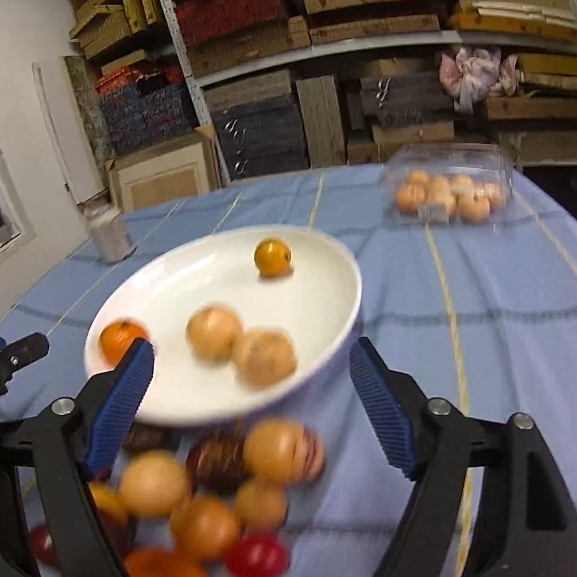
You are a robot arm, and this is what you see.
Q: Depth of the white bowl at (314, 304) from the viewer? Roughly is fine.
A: 0.28 m from the camera.
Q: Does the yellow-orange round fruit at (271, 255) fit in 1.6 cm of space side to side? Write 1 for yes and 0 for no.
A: 0
